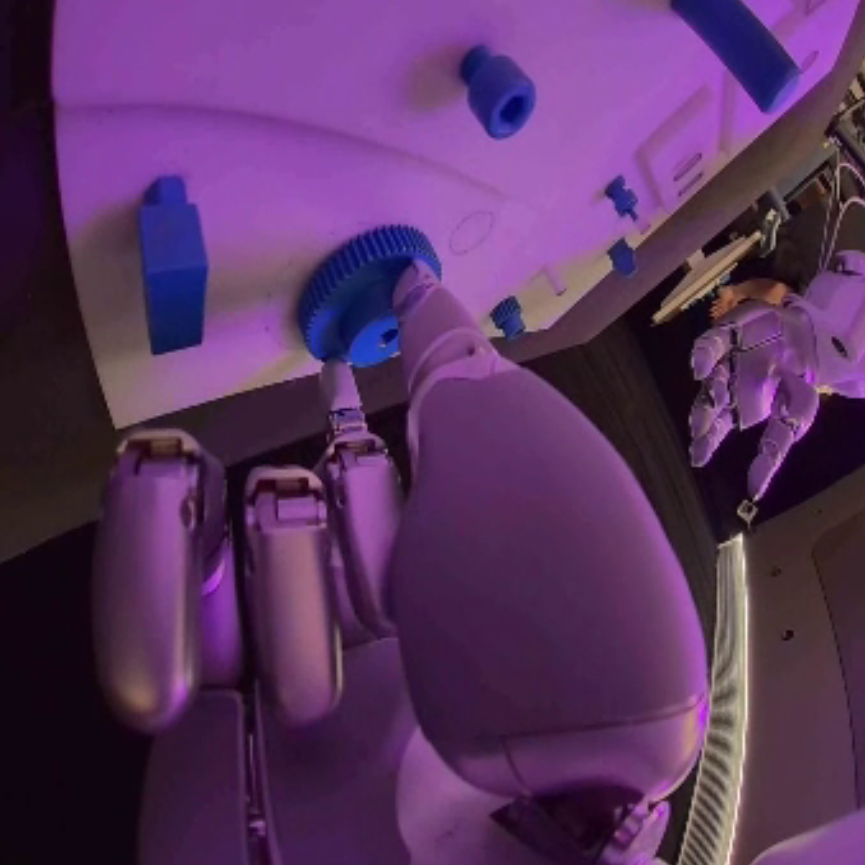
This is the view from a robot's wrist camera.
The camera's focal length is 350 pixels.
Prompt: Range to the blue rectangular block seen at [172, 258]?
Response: 2.0 inches

